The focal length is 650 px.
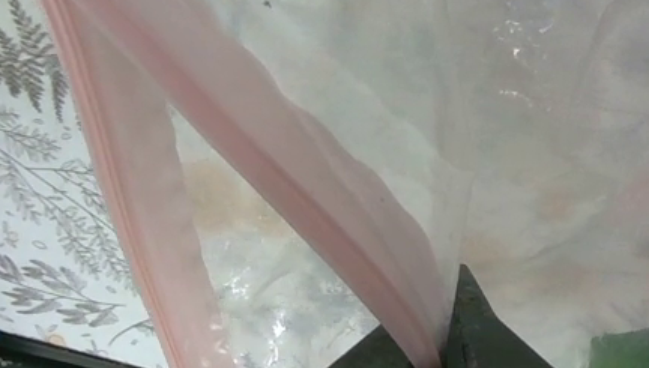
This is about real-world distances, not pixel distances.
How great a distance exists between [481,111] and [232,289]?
0.160 m

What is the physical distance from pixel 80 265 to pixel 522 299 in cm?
24.8

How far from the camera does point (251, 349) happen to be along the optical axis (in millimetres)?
362

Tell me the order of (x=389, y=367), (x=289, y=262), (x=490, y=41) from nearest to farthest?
(x=389, y=367) → (x=490, y=41) → (x=289, y=262)

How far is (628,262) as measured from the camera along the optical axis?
0.987 feet

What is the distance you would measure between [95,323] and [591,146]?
0.970 feet

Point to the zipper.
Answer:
[257, 138]

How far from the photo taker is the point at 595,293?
0.312 m

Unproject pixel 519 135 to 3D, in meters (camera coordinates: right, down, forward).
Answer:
(0.092, -0.023, 0.300)

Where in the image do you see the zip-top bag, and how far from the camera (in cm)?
[528, 56], 28.9 cm

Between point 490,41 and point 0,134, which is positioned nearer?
point 490,41

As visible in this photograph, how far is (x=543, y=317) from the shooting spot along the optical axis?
32.2 centimetres

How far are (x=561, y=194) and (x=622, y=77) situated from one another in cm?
6.2

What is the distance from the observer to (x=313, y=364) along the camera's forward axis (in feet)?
1.179

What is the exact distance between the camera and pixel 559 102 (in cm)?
29.1

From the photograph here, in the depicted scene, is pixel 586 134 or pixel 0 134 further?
pixel 0 134

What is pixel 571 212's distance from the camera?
302 millimetres

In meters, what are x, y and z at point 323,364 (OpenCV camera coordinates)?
(0.000, 0.099, 0.360)

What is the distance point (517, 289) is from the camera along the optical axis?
322 millimetres
